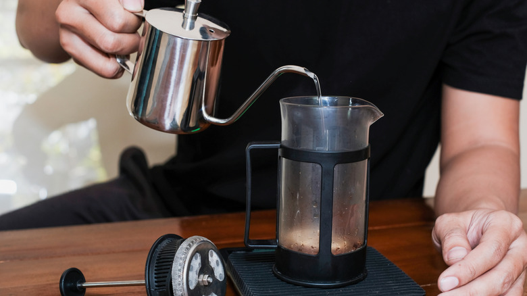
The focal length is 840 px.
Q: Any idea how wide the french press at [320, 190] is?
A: 10 cm
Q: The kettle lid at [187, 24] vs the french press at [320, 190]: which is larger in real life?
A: The french press
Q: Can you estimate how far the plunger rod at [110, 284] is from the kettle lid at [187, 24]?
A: 24 cm
